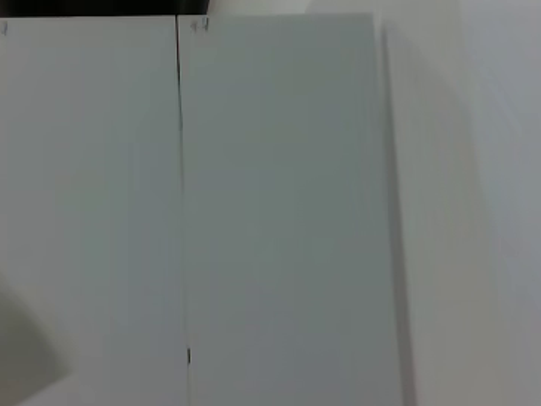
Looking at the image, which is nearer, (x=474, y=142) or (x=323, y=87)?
(x=474, y=142)

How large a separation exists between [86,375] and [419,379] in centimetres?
46.7

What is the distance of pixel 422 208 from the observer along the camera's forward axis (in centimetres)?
124.7

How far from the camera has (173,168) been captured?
1.303 meters

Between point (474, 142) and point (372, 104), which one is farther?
point (372, 104)

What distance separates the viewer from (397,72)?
131.5cm

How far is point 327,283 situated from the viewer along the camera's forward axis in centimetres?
130.5

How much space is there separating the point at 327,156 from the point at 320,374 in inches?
12.53

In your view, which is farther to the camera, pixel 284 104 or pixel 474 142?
pixel 284 104

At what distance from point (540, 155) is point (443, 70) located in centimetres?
25.7

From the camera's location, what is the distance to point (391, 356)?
1297mm

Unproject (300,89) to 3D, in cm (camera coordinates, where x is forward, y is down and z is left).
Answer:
(135.3, -17.0, -4.6)

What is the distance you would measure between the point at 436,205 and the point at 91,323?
500 mm

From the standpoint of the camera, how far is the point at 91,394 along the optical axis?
4.041 feet

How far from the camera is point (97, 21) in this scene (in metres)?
1.327

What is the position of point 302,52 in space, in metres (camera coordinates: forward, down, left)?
(1.365, -0.227, -0.048)

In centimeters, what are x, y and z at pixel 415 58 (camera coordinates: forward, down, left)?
(125.0, -19.9, -20.0)

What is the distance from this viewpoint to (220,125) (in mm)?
1324

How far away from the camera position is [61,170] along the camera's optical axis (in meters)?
1.280

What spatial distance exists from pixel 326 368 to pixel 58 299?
1.279ft

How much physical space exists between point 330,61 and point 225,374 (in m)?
0.493
